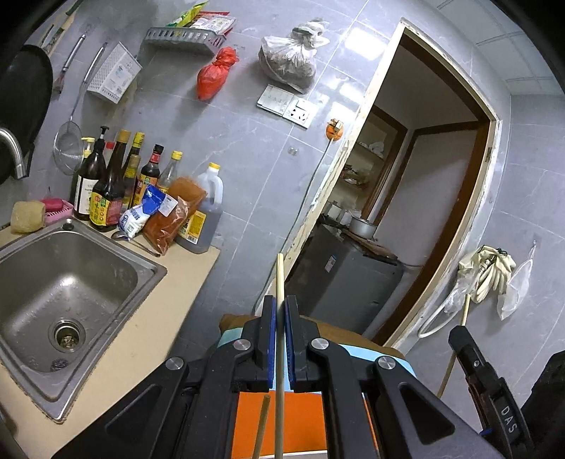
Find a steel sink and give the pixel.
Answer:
(21, 282)

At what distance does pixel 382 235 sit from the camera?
1698mm

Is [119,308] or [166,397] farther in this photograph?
[119,308]

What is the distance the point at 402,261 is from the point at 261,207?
115.1 centimetres

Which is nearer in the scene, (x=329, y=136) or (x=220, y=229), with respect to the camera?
(x=329, y=136)

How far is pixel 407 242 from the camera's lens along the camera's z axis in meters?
1.35

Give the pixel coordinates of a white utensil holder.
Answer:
(113,72)

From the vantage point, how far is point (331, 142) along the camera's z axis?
1.978ft

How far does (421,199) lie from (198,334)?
1642mm

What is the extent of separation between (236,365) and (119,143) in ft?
1.87

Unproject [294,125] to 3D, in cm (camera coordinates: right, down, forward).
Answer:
(4.6, -36.1, 57.9)

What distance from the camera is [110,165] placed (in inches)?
15.62

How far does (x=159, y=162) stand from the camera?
22.92 inches

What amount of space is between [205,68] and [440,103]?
1915 mm

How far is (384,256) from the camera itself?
123.5 centimetres

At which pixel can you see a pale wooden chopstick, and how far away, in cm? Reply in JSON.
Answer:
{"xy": [279, 278], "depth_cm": 13.1}

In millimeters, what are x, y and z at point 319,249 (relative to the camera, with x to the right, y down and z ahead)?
(269, 25, 1445)

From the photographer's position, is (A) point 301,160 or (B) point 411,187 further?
(B) point 411,187

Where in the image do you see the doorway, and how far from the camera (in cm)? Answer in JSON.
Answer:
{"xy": [424, 177], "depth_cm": 135.5}

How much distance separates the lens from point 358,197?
204.8 cm

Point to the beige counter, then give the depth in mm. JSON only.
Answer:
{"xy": [184, 275], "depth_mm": 478}

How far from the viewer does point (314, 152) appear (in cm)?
61.3
